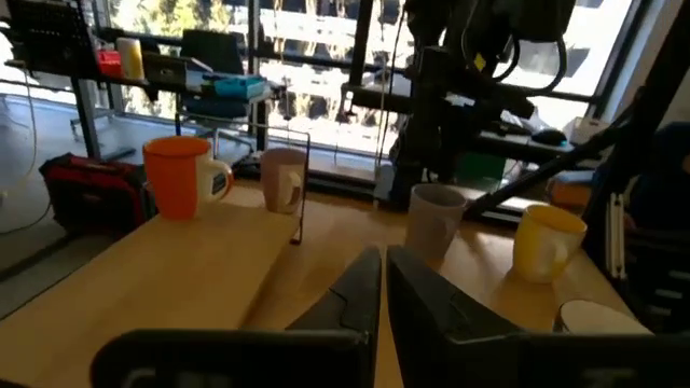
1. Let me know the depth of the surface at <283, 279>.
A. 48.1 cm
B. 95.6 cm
A.
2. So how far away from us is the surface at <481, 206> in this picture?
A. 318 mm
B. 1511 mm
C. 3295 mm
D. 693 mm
D.
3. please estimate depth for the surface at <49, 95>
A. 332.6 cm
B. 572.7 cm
A.
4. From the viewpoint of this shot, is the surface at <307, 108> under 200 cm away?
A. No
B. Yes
A.
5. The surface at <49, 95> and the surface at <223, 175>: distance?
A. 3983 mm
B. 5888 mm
A.
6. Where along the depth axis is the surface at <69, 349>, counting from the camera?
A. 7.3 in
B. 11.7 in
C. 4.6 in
B.
